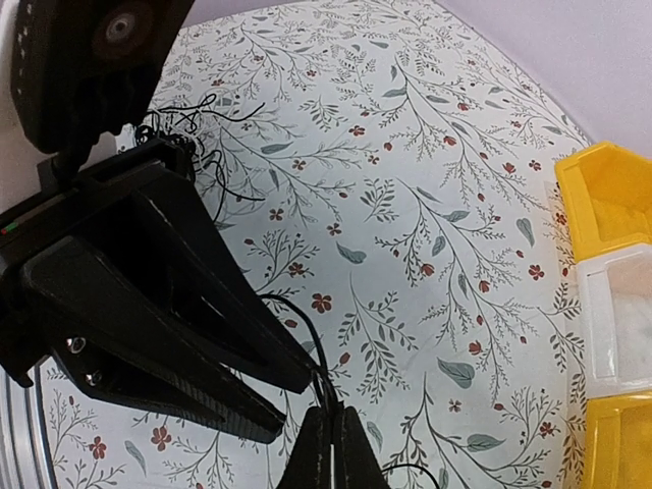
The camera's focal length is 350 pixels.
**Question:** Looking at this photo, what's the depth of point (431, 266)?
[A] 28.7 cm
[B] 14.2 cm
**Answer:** A

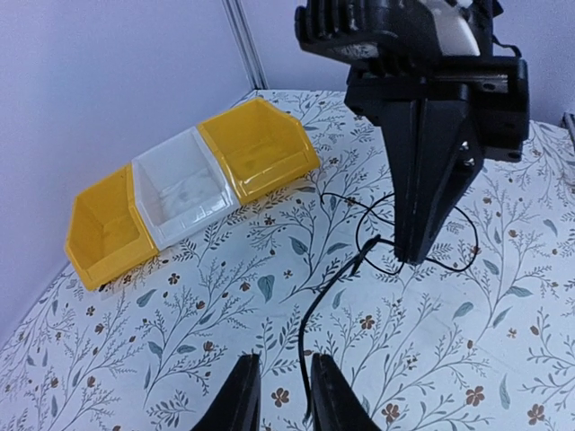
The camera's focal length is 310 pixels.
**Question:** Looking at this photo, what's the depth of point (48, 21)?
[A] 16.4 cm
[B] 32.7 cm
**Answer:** B

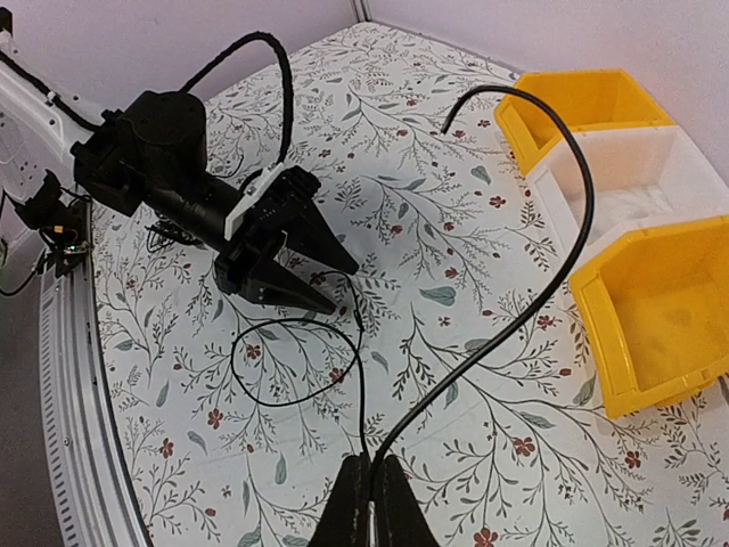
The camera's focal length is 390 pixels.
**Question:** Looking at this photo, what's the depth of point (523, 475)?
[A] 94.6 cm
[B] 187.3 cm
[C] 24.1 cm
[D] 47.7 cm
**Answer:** C

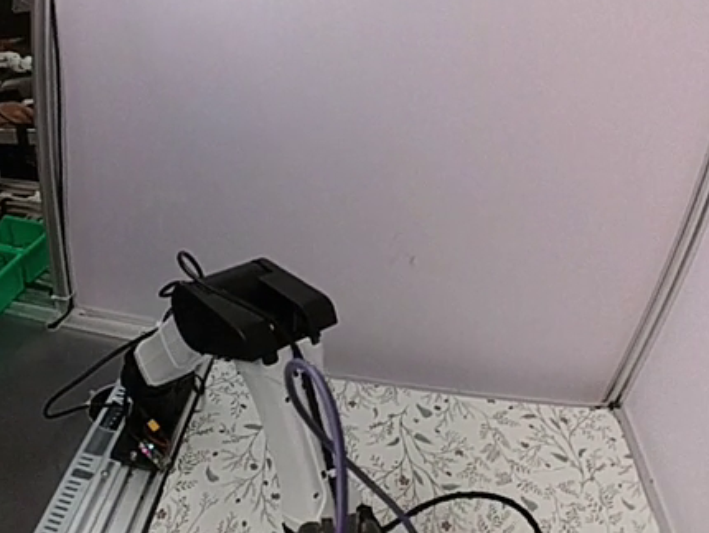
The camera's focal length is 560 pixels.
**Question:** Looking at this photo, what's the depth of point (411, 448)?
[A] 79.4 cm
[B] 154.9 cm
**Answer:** A

